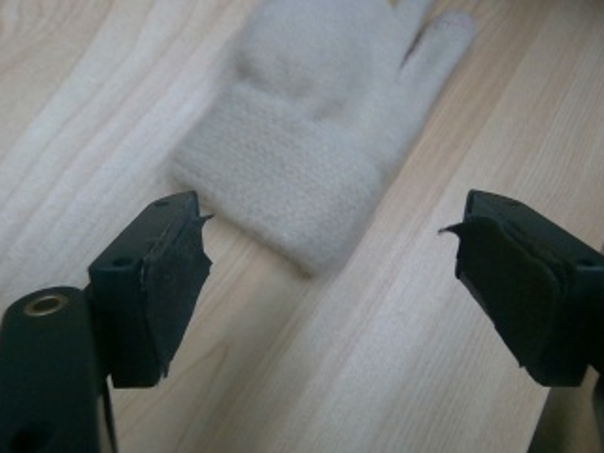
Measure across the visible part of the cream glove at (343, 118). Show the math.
True size ~ 8.5 cm
Opposite edges: (234, 57), (405, 153)
Apparent size = sqrt((405 - 234)**2 + (153 - 57)**2) = 196 px
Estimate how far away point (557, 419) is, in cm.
19.9
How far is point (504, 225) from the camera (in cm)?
8.5
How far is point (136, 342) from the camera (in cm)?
7.1
